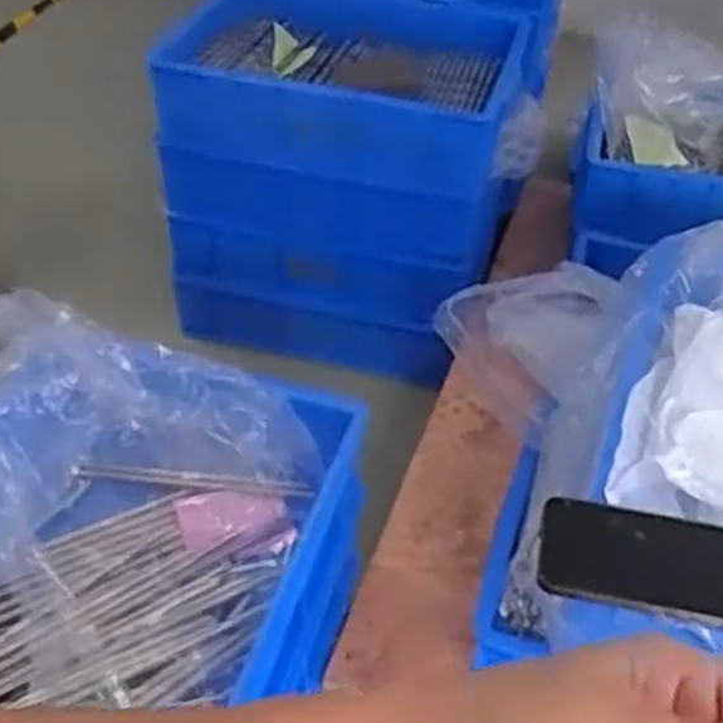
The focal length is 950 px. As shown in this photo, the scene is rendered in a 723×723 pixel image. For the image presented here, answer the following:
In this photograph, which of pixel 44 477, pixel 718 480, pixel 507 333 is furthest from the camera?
pixel 507 333

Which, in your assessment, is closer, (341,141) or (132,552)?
(132,552)

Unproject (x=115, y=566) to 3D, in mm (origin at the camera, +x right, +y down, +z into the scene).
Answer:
(-198, 164, 780)

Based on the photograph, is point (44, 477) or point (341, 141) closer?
point (44, 477)

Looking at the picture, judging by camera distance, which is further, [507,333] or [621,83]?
[621,83]

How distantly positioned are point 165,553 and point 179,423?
4.21 inches

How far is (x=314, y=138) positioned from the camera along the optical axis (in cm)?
108.5

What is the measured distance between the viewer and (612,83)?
3.827ft

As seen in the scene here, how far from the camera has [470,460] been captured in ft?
3.45

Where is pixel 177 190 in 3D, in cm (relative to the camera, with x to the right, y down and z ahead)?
(-23.1, -21.6, 119.5)

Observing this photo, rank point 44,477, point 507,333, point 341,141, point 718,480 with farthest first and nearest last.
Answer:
point 341,141 > point 507,333 > point 44,477 > point 718,480

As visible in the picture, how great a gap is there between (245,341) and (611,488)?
755mm

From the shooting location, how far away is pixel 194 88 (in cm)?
109.1

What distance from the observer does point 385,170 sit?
42.58 inches

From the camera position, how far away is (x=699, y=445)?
67.9cm

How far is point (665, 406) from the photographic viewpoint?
711mm

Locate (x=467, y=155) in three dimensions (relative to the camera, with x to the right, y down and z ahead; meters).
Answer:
(0.117, -0.228, 1.032)

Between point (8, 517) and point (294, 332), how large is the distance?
607 millimetres

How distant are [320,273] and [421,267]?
138 mm

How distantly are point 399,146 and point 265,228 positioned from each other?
8.98 inches

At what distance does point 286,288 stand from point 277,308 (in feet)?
0.13

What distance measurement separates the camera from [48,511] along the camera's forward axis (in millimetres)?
786

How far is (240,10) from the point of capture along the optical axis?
1.25 m
